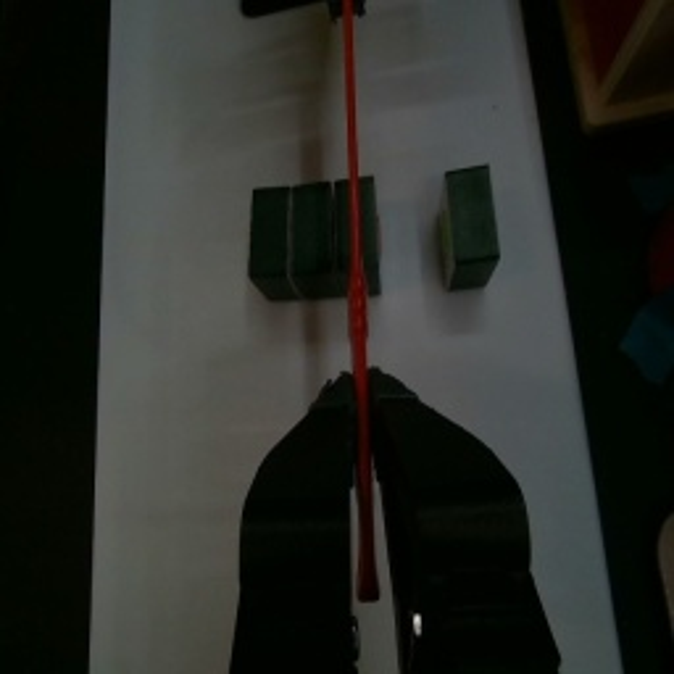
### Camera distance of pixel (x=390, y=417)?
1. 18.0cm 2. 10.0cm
2

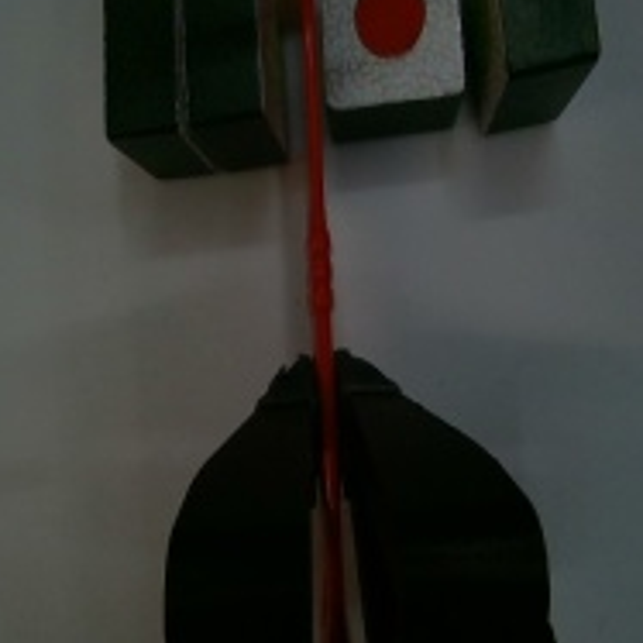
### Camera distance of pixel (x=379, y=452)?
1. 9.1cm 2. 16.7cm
1

